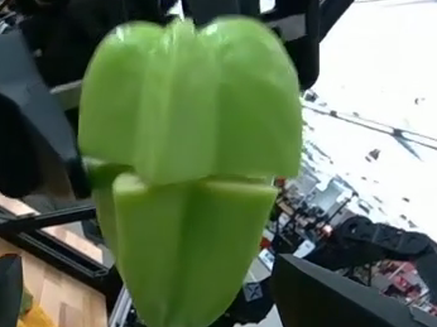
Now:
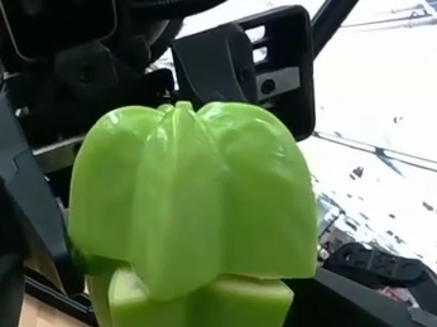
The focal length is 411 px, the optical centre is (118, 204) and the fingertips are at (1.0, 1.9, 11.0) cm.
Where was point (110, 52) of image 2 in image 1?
out of view
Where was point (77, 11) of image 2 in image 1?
out of view
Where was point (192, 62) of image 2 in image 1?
[200, 4]
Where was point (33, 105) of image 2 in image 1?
[46, 47]
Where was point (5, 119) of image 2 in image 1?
[21, 55]
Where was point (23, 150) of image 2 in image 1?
[37, 82]
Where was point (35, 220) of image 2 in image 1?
[47, 132]
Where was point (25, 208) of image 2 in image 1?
[38, 124]
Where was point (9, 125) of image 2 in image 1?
[24, 61]
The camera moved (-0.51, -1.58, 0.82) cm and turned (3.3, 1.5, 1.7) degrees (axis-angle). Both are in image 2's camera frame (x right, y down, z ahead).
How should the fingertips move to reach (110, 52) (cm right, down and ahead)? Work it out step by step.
In image 1: out of view, so can't triangulate
Estimated depth ~ 16.1 cm
Right of the camera = (x - centre x) * depth / focal length = (110 - 118) * 16.1 / 411 = -0.3 cm
Down from the camera = (y - centre y) * depth / focal length = (52 - 204) * 16.1 / 411 = -6.0 cm
Offset = (right, down, depth) - fingertips = (-0.3, -6.0, 16.1) - (1.0, 1.9, 11.0) = (-1.3, -7.9, 5.1) cm
Between the fingers? no
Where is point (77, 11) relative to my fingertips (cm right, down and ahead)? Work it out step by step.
In image 1: out of view, so can't triangulate
Estimated depth ~ 15.4 cm
Right of the camera = (x - centre x) * depth / focal length = (77 - 118) * 15.4 / 411 = -1.5 cm
Down from the camera = (y - centre y) * depth / focal length = (11 - 204) * 15.4 / 411 = -7.2 cm
Offset = (right, down, depth) - fingertips = (-1.5, -7.2, 15.4) - (1.0, 1.9, 11.0) = (-2.5, -9.1, 4.4) cm
Between the fingers? no
